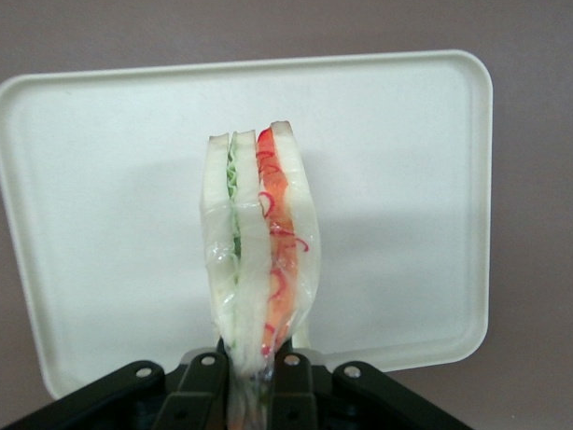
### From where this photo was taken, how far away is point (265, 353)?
12.5 cm

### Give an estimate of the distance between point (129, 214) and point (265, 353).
20.3 cm

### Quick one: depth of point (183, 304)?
30.0 cm

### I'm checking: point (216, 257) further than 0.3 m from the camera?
No

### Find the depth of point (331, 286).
31.0 cm

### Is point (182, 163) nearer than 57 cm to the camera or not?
Yes

